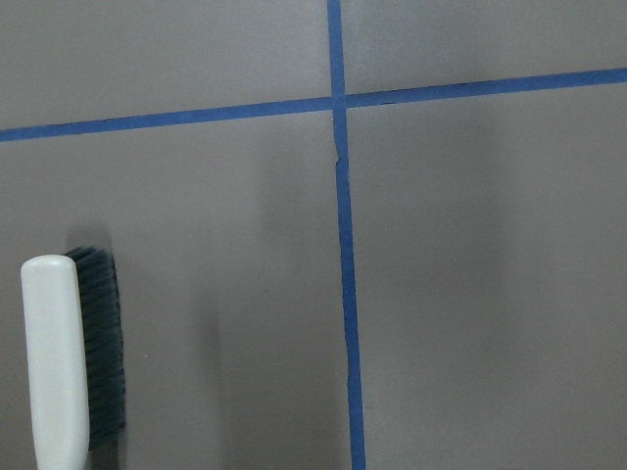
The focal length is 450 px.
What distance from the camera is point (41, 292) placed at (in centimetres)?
31.2

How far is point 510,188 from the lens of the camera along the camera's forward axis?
0.320 meters

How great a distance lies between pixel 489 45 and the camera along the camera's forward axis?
12.84 inches

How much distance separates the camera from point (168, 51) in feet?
1.179

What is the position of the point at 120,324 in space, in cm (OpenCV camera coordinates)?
(-15.2, 7.2, 35.7)

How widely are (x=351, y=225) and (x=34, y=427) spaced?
10.21 inches

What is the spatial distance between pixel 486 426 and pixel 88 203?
344mm

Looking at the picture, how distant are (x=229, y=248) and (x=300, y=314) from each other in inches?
2.91

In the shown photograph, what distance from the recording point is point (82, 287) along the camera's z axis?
0.352 m

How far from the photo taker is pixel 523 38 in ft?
1.060

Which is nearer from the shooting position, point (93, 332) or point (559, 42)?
point (559, 42)

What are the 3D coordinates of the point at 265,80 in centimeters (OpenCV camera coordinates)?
(-3.8, -11.7, 34.8)

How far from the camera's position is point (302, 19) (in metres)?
0.346

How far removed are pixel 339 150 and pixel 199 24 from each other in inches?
5.94

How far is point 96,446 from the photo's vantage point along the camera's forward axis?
0.352 meters

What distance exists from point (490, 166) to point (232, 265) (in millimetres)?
202

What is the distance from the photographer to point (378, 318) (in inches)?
12.96

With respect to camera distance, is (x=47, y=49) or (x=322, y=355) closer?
(x=322, y=355)

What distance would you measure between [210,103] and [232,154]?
4.4 centimetres

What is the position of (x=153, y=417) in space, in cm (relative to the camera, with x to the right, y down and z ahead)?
(-12.5, 14.2, 35.0)
